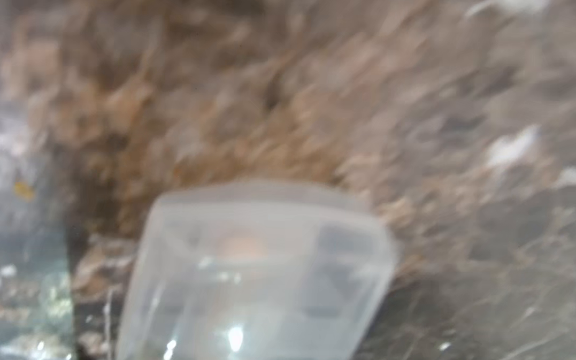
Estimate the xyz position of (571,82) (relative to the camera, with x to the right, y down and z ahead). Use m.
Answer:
(0.046, -0.015, 0.071)

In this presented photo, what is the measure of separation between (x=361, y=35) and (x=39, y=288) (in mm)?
75

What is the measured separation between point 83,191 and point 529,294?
0.11 meters

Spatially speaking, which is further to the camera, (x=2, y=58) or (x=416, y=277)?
(x=416, y=277)

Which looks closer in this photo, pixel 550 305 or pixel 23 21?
pixel 23 21

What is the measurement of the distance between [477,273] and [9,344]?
113mm

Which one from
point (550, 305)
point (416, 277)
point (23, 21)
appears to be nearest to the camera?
point (23, 21)

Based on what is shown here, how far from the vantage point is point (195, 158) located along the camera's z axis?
5.9 cm

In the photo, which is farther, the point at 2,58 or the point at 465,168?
the point at 465,168

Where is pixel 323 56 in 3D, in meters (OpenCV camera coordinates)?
(0.005, -0.017, 0.056)

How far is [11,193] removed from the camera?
0.05 metres

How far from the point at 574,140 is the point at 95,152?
0.285ft

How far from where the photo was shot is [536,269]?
10.2 centimetres

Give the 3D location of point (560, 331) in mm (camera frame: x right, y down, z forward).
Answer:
(78, 42, 124)

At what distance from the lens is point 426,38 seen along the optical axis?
59 mm

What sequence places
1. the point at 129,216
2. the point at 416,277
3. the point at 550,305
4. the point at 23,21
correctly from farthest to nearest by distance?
1. the point at 550,305
2. the point at 416,277
3. the point at 129,216
4. the point at 23,21

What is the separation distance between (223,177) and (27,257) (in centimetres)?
4.2

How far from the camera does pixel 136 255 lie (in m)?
0.07

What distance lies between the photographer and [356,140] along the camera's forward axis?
0.07 metres

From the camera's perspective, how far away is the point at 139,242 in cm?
6.6

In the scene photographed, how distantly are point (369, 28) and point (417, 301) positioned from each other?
2.69 inches

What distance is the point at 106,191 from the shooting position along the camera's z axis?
0.191 feet

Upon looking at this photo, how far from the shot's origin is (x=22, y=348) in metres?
0.07
